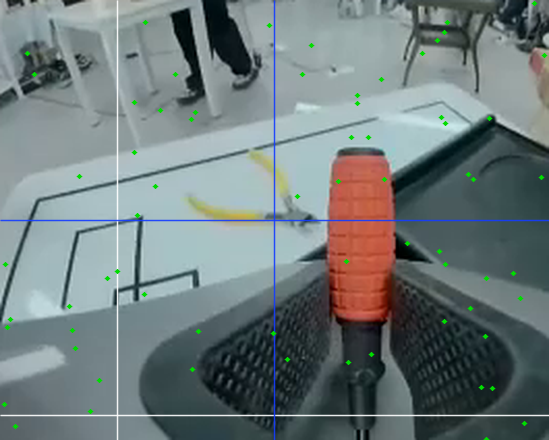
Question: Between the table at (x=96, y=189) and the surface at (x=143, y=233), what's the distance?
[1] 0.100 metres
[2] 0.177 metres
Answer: [1] 0.100 metres

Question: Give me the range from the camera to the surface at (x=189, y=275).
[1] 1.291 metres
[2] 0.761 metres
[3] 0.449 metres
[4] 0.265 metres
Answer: [4] 0.265 metres

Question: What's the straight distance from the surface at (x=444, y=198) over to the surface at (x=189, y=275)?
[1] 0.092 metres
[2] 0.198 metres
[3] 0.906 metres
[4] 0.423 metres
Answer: [2] 0.198 metres

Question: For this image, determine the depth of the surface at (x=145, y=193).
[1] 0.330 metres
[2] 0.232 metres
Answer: [1] 0.330 metres

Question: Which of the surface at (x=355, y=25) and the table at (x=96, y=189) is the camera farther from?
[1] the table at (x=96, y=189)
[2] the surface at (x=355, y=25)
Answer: [2] the surface at (x=355, y=25)

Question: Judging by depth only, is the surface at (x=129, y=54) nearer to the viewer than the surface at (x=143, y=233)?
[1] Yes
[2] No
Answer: [2] No

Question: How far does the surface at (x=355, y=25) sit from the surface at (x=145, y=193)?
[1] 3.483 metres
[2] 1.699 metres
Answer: [1] 3.483 metres

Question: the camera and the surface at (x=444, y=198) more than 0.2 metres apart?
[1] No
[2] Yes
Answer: [1] No

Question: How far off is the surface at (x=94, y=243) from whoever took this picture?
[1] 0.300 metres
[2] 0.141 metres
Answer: [1] 0.300 metres

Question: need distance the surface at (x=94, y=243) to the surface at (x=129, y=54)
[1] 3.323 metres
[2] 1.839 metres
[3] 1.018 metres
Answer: [1] 3.323 metres

